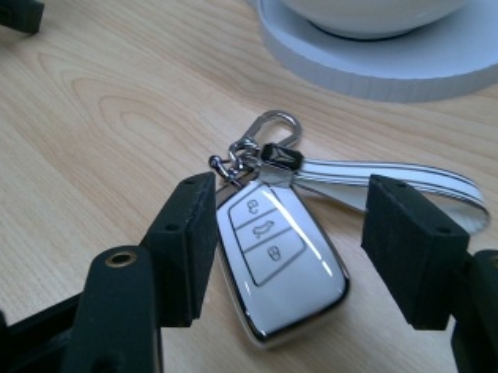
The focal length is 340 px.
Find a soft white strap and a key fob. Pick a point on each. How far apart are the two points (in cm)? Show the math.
Soft white strap: pixel (338, 178), depth ≈ 13.4 cm
Key fob: pixel (284, 271), depth ≈ 11.9 cm
Offset in the image plane ≈ 3.9 cm
Depth offset = 13.4 - 11.9 = 1.5 cm
Straight-line distance = √(offset in the image plane² + depth offset²) = √(3.9² + 1.5²) = 4.2 cm
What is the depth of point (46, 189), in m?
0.167
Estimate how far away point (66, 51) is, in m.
0.231
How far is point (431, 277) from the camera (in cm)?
7.3
